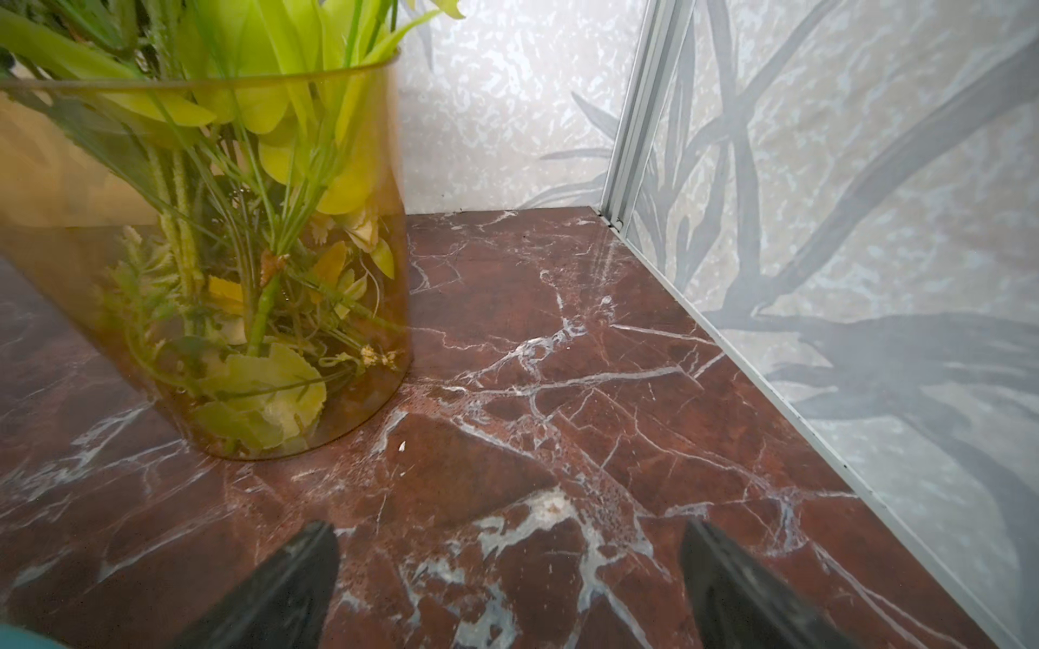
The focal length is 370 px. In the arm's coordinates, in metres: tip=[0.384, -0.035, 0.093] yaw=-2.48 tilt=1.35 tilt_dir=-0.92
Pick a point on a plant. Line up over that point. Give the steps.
Plant: pixel (236, 291)
Where the gripper would land: (497, 635)
Error right in the image: about -0.106 m
Error up in the image: about 0.072 m
Image right, in the arm's axes = (cos(yaw), sin(yaw)) = (cos(-2.48), sin(-2.48)) = (-0.789, -0.614)
Image up, in the arm's axes = (-sin(yaw), cos(yaw)) = (0.614, -0.789)
Move = error right * image right + error up * image up = -0.106 * (-0.789, -0.614) + 0.072 * (0.614, -0.789) = (0.128, 0.008) m
New position = tip + move = (0.384, -0.035) + (0.128, 0.008) = (0.512, -0.027) m
Length of the move = sqrt(0.128^2 + 0.008^2) = 0.128 m
Lined up before moving (within 0.02 m)? 0.128 >= 0.02, so no
